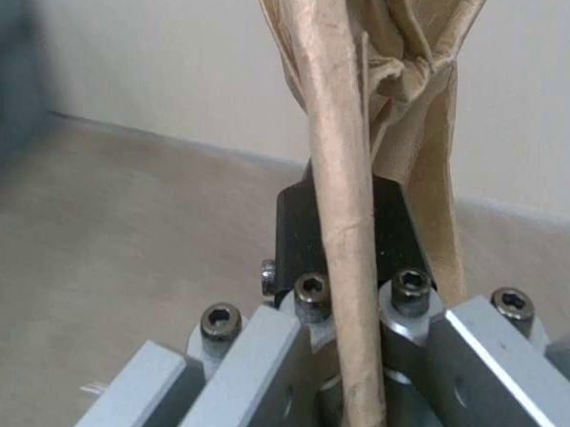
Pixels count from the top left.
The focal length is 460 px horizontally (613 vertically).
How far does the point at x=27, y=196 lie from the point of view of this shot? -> Close to 79 cm.
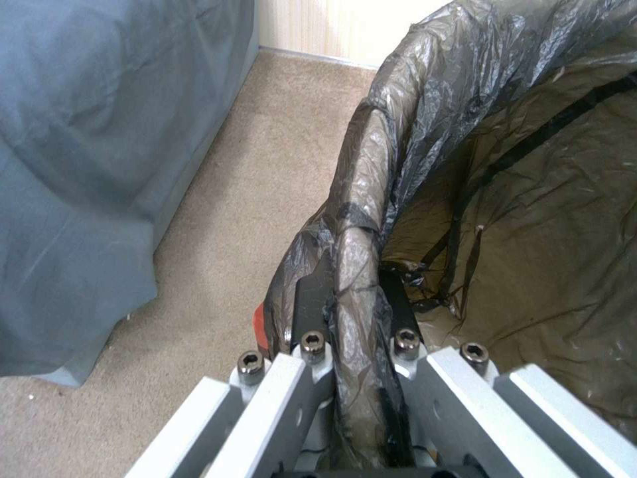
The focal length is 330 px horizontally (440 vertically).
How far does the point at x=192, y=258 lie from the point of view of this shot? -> Close to 57 cm.
